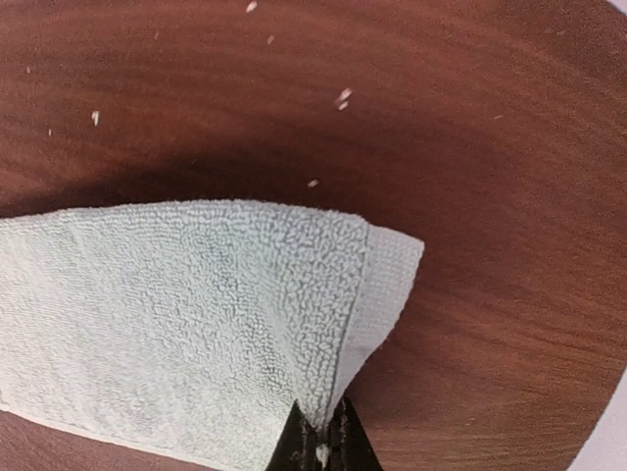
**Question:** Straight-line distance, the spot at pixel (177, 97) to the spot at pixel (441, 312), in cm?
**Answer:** 14.2 cm

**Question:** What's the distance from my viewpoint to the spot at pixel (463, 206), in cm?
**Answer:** 12.5 cm

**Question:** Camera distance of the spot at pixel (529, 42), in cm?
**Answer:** 11.6 cm

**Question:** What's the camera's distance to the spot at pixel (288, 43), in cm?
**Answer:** 11.9 cm

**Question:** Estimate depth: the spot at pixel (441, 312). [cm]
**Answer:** 13.0 cm

